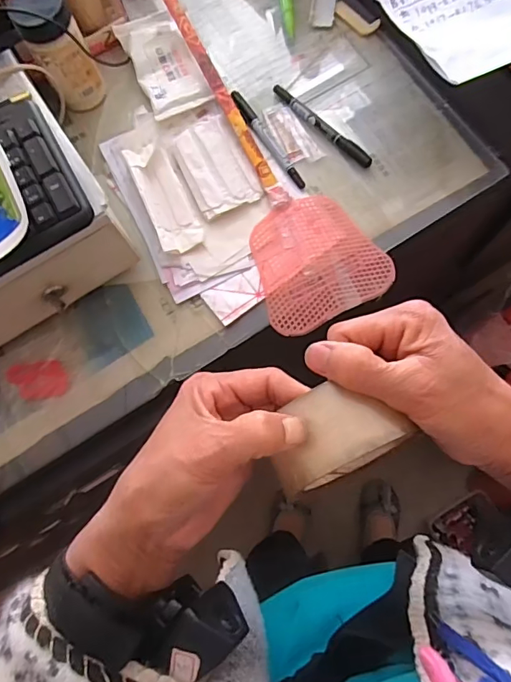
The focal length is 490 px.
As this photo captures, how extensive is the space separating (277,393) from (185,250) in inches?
10.74

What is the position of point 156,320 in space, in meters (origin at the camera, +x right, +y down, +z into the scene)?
(-0.100, -0.020, 0.493)

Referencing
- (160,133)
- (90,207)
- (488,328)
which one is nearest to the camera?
(90,207)

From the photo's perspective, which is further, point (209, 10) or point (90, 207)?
point (209, 10)

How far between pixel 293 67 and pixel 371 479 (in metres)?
0.95

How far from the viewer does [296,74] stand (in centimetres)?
54.7

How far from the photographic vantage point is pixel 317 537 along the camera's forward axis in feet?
3.80

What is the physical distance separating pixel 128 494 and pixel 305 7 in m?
0.57

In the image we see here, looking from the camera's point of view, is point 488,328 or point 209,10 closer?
point 209,10

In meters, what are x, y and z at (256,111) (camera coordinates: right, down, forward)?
(0.001, -0.250, 0.531)

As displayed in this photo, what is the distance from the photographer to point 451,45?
43.1 centimetres

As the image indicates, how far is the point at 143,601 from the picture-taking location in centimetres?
24.8

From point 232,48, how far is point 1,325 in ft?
1.31

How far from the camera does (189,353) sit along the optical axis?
478mm

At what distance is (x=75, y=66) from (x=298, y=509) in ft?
3.25

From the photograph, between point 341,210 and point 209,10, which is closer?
point 341,210

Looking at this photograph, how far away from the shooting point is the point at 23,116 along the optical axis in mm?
398

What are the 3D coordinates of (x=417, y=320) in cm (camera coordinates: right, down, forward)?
(8.2, -1.1, 24.6)

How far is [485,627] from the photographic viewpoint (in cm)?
25.4

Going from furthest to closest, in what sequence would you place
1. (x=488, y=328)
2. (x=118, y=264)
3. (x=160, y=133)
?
(x=488, y=328)
(x=160, y=133)
(x=118, y=264)

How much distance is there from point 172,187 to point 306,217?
143 millimetres

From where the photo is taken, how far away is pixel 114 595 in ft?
0.79

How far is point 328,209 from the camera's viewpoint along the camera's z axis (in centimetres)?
49.8
